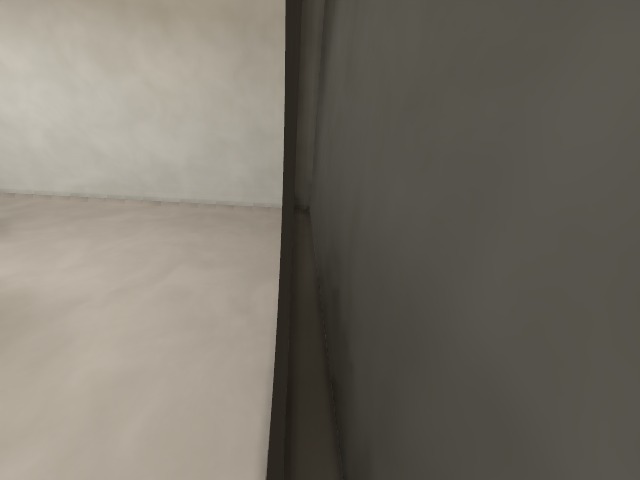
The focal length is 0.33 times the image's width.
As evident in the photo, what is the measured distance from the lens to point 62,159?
2.362 meters

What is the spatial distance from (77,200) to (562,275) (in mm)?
3590

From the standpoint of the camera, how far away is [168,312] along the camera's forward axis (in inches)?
49.42

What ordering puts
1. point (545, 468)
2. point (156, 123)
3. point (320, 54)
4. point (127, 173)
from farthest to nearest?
1. point (127, 173)
2. point (156, 123)
3. point (320, 54)
4. point (545, 468)

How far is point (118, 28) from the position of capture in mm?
1946

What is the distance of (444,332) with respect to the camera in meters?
0.286

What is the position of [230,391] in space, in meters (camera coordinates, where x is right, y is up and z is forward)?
(-0.357, -0.605, 0.932)

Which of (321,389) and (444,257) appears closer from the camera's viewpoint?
(444,257)

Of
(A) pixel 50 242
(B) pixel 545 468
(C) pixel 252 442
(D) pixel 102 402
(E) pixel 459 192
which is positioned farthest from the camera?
(A) pixel 50 242

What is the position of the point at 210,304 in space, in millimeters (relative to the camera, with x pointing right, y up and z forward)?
(-625, -368, 1333)

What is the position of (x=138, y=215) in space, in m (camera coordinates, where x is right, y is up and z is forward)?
(-1.766, 0.238, 2.272)

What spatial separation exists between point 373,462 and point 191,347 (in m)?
0.925

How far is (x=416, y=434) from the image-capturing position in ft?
1.109

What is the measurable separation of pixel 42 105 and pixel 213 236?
202.1 cm

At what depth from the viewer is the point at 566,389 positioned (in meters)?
0.159

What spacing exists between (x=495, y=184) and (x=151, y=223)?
2.583 metres

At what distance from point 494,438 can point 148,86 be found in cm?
304.4

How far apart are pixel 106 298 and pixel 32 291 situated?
411 millimetres

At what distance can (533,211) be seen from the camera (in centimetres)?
18.6

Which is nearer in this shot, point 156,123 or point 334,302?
point 334,302

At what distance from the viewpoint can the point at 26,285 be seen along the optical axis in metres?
1.336

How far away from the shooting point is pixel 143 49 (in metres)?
2.021

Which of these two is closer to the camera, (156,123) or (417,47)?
(417,47)
